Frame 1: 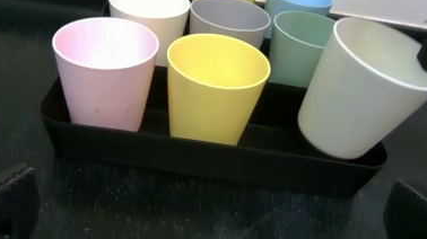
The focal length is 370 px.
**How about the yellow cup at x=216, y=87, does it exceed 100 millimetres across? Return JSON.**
{"answer": false}

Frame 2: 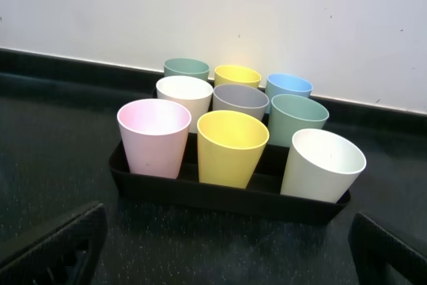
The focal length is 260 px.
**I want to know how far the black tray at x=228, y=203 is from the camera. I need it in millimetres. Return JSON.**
{"answer_mm": 276}

